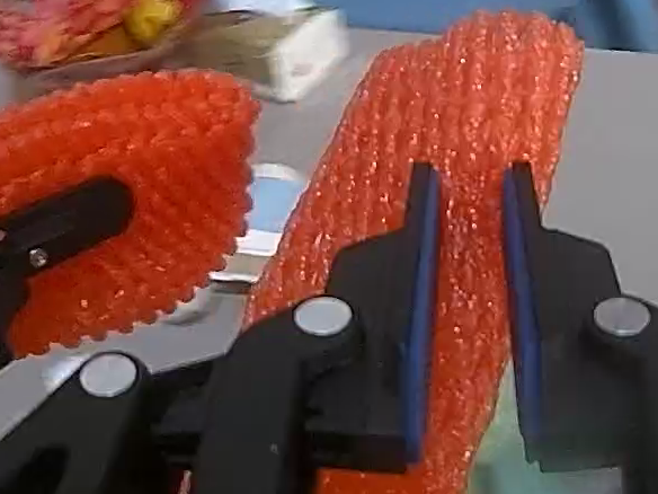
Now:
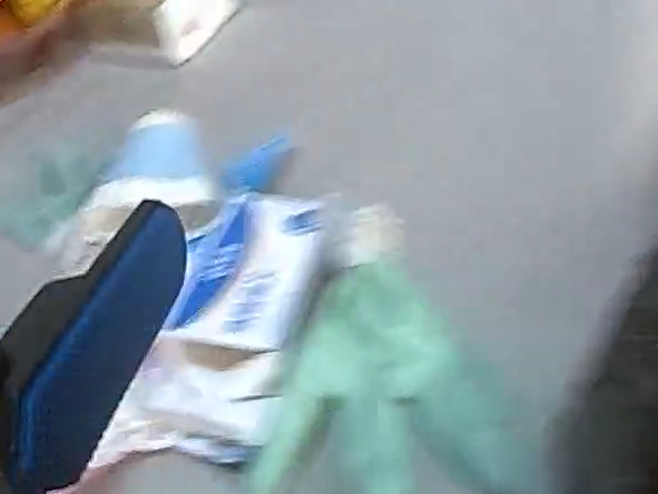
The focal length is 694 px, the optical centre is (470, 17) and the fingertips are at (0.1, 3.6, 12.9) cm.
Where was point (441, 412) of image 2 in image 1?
[507, 482]
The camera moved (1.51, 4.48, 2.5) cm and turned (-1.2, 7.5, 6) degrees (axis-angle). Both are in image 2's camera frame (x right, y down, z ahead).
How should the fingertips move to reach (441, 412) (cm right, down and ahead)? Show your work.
In image 1: (507, 482)
Lens distortion: too large to triangulate
Estimated depth: about 23.2 cm
Right of the camera: about -1.1 cm
Down from the camera: about 15.0 cm
Offset = (right, down, depth) - fingertips = (-1.1, 15.0, 23.2) - (0.1, 3.6, 12.9) = (-1.2, 11.4, 10.3) cm
If I closed now, would that point be between the fingertips? no
